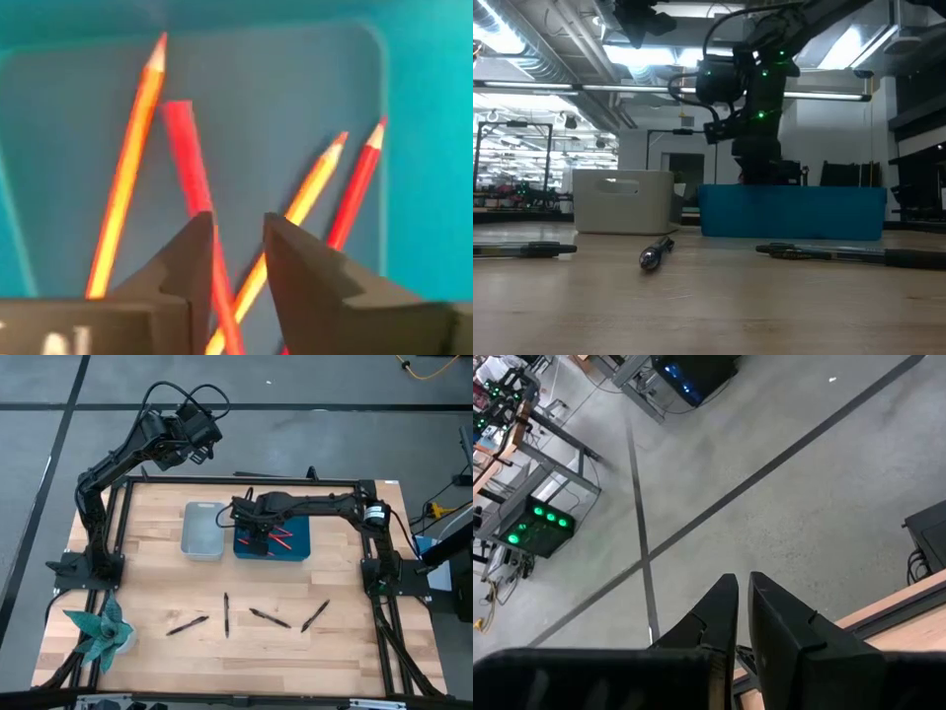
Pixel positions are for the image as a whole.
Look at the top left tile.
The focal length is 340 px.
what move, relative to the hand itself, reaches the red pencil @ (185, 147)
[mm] Left 16 millimeters, up 17 millimeters and forward 42 millimeters.
